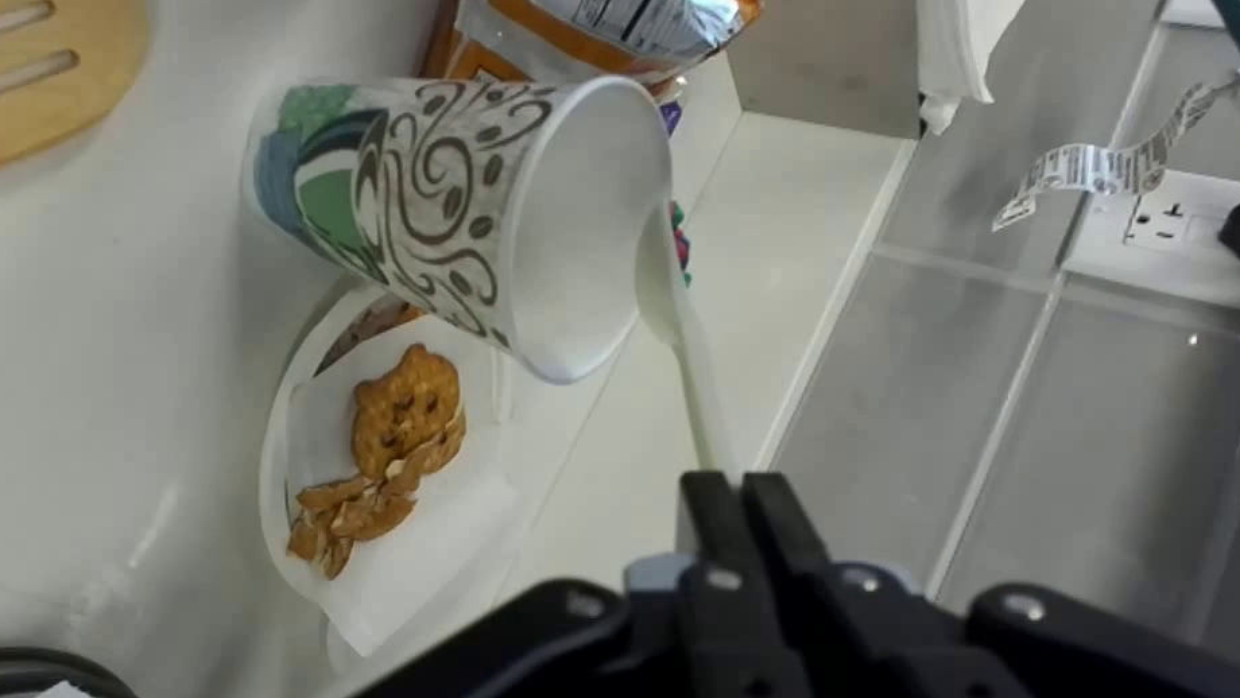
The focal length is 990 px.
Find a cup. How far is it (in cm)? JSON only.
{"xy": [475, 189], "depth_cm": 25.4}
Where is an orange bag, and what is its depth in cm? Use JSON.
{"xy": [553, 18], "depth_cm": 34.2}
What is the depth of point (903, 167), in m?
0.566
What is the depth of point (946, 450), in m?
0.507
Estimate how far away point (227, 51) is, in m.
0.291
